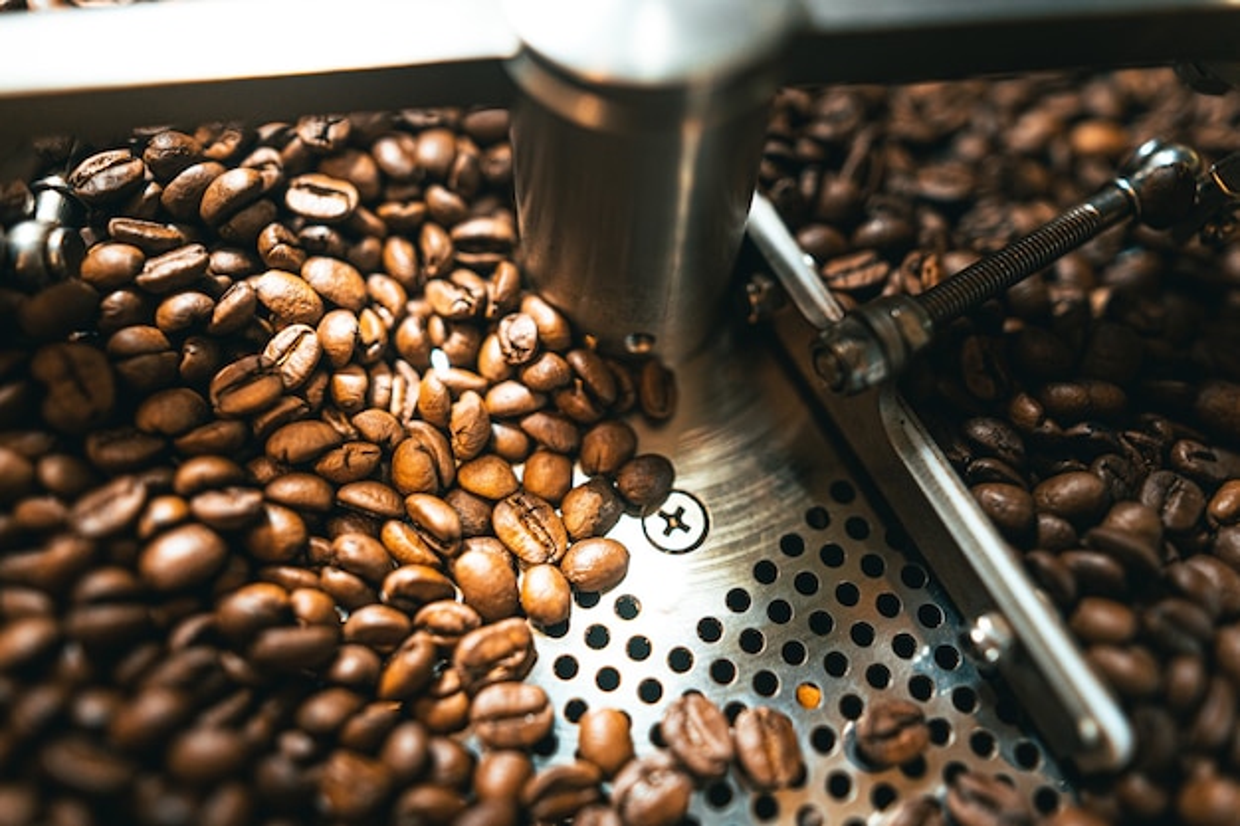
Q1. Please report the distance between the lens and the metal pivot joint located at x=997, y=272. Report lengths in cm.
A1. About 21 cm from the camera.

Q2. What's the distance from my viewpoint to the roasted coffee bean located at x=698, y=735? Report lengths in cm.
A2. Close to 20 cm.

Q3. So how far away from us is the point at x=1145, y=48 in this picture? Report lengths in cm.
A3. The depth is 20 cm.

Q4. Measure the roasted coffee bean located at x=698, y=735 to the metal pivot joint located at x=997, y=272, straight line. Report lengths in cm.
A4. 7 cm

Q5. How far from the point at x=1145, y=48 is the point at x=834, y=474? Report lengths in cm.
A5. Estimated: 7 cm.

